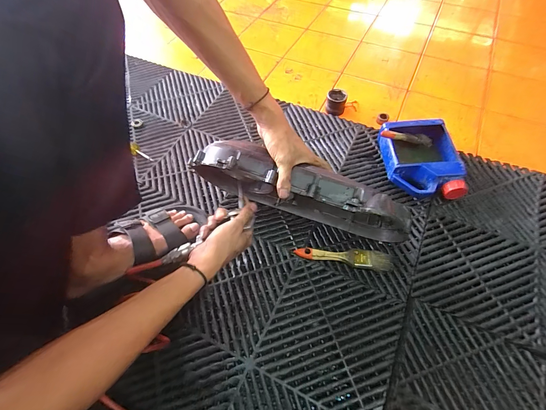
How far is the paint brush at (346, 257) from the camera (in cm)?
53.4
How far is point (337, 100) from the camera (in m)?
0.722
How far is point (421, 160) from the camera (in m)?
0.584
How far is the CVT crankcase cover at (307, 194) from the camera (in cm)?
51.4
